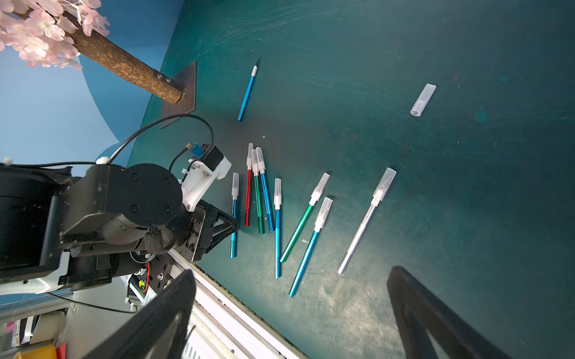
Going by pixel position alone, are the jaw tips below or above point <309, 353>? Above.
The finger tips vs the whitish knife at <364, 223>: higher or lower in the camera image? Lower.
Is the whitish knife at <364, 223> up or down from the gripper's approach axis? Down.
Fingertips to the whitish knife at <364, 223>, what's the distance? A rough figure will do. Roughly 20 centimetres.
